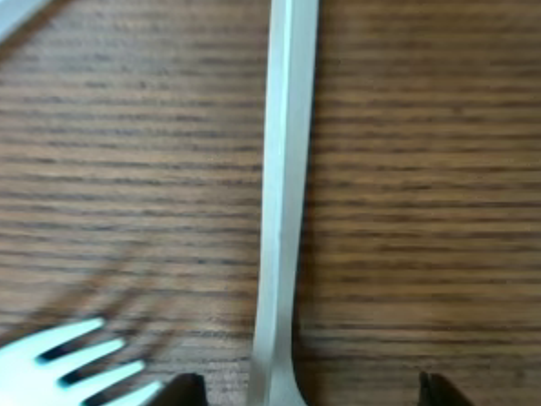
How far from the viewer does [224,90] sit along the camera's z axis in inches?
3.92

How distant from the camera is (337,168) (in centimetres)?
10.1

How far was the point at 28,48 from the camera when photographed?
10.2cm

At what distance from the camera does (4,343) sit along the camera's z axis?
12.0 centimetres

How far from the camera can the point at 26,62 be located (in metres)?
0.103

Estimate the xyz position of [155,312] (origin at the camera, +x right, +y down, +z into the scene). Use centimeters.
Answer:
(-2.1, 2.0, 11.3)

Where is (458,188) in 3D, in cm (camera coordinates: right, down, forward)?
(3.2, -0.3, 9.9)

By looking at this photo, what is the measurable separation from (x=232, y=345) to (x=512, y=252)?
0.054 metres

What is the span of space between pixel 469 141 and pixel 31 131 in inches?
2.96

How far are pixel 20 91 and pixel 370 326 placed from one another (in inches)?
2.92

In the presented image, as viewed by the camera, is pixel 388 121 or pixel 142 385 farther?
pixel 142 385

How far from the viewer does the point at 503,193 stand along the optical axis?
9.8 cm

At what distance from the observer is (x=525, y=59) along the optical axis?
91 millimetres

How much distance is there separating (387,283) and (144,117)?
2.02 inches

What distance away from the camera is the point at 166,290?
0.112m

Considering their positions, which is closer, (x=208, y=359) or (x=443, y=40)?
(x=443, y=40)

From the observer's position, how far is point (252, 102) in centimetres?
9.9

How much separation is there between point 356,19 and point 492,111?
2.7 cm

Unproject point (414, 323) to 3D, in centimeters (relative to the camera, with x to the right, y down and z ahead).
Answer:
(2.7, 2.2, 10.7)
